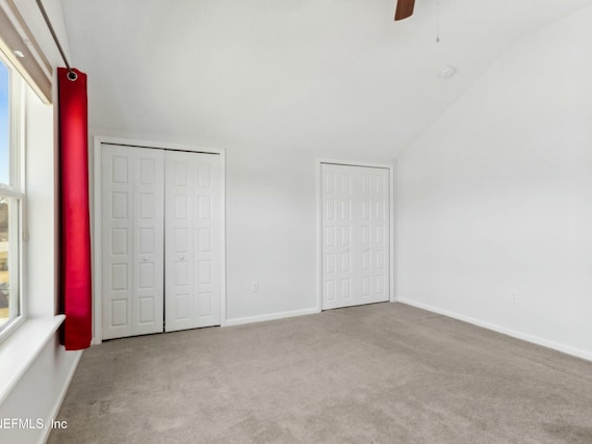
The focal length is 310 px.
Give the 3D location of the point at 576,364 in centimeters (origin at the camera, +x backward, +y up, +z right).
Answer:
(-286, -126, 247)

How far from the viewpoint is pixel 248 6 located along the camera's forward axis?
8.18 ft

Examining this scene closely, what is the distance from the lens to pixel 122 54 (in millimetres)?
2620

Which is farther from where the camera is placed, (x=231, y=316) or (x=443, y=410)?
(x=231, y=316)

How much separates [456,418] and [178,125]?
3.59m

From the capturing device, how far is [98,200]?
319cm

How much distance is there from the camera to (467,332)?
3633 millimetres

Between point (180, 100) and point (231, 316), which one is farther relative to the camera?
point (231, 316)

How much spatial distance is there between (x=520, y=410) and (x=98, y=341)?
3.66 meters

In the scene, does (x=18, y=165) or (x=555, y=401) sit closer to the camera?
(x=18, y=165)

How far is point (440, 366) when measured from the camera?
2.76 meters

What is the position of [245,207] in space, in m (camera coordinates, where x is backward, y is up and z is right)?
(-3.90, 0.18, -0.64)

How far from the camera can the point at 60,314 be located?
6.83 ft

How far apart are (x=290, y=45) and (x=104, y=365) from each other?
10.8ft

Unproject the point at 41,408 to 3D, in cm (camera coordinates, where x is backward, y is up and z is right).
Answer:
(-172, -105, -144)

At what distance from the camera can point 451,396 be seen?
2.28 metres

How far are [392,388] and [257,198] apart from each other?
8.33 feet

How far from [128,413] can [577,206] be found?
4.14 m

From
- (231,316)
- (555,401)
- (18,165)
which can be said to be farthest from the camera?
(231,316)

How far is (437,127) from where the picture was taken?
14.3 ft

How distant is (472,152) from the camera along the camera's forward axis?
3.95 meters

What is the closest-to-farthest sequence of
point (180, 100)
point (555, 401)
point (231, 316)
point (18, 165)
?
point (18, 165) < point (555, 401) < point (180, 100) < point (231, 316)

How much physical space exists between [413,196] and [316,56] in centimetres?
263
